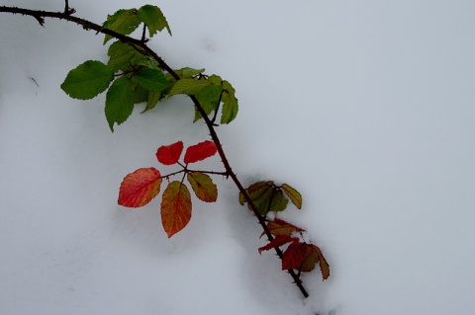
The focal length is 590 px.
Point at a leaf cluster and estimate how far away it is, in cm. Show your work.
Position in the image: (175, 190)
Edge pixels: (127, 206), (216, 151)
Size in the image = sqrt((216 - 127)**2 + (206 - 151)**2) = 105 px
Physical size ~ 9.6 cm
Distance = focal length * physical size / size in the image = 590 * 9.6 / 105 = 53.9 cm
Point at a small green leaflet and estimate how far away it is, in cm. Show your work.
Position in the image: (119, 102)
Edge pixels: (112, 131), (125, 77)
Size in the image = sqrt((125 - 112)**2 + (131 - 77)**2) = 56 px
Physical size ~ 5.1 cm
Distance = focal length * physical size / size in the image = 590 * 5.1 / 56 = 53.7 cm
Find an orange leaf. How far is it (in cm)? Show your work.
Position in the image: (175, 207)
Edge pixels: (171, 236), (178, 182)
Size in the image = sqrt((178 - 171)**2 + (236 - 182)**2) = 54 px
Physical size ~ 5.0 cm
Distance = focal length * physical size / size in the image = 590 * 5.0 / 54 = 54.6 cm
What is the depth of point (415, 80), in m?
0.702
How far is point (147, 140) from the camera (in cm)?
61.8
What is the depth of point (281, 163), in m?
0.631
